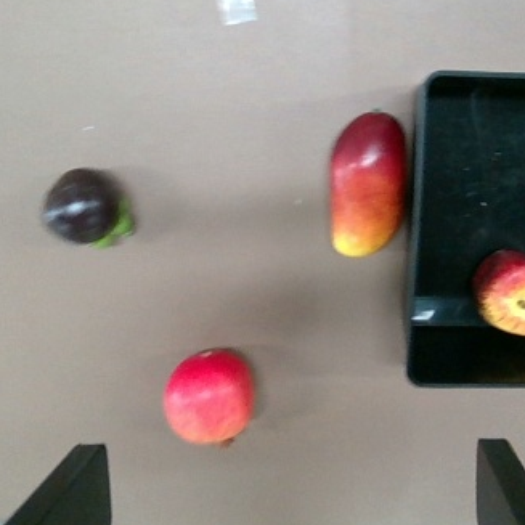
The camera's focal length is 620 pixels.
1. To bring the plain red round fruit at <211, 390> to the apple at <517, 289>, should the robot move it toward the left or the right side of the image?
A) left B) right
B) right
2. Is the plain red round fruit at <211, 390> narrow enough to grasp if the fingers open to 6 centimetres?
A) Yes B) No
B) No
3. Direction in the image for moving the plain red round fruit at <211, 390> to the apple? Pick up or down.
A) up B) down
A) up
